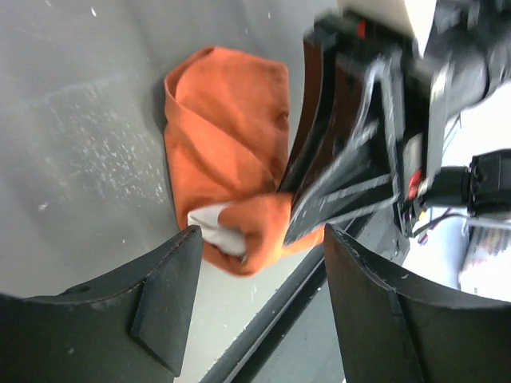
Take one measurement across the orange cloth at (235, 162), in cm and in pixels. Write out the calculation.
Real size ≈ 13.0 cm
Endpoints: (210, 47), (260, 270)
Size in the image = √((260 - 210)² + (270 - 47)²) = 229 px
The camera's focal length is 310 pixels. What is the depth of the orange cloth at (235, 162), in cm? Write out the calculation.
Depth = focal length × real size / size in the image = 310 × 13.0 / 229 = 17.6 cm
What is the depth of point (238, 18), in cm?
20.9
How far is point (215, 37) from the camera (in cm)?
19.6
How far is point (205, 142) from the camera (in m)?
0.173
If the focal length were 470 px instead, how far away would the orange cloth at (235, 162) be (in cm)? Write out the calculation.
Depth = focal length × real size / size in the image = 470 × 13.0 / 229 = 26.7 cm
